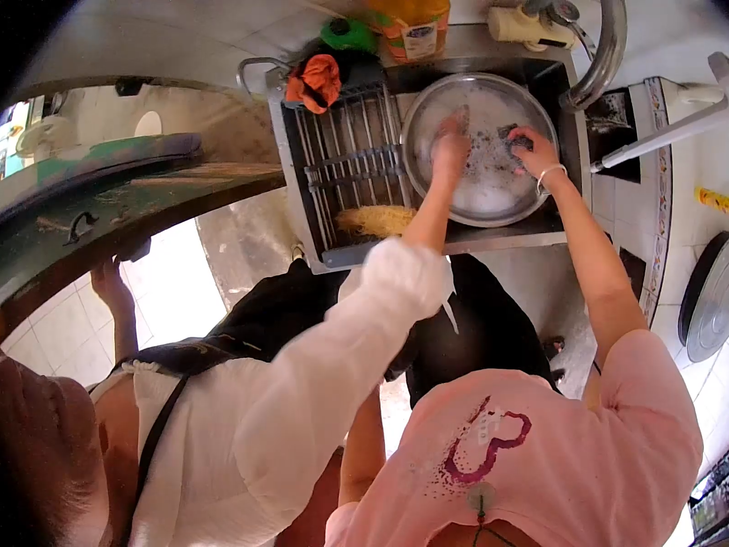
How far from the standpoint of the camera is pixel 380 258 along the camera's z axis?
0.330m

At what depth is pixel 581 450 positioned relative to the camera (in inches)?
5.31

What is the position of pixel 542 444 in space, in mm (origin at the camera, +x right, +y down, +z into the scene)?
(144, 141, 165)

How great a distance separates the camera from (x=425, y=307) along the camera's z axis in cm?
32.2

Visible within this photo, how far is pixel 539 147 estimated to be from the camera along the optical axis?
1.222 ft

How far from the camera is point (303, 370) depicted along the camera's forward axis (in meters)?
0.232

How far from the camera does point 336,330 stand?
282mm

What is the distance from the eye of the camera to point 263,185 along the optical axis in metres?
0.730

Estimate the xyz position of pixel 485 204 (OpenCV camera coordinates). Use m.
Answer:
(0.265, -0.158, 0.573)

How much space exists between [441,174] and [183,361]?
0.432 m

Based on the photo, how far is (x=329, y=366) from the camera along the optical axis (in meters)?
0.238

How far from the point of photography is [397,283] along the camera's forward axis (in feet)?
1.015

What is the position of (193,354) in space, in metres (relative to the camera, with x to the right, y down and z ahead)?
(-0.219, 0.097, 0.297)
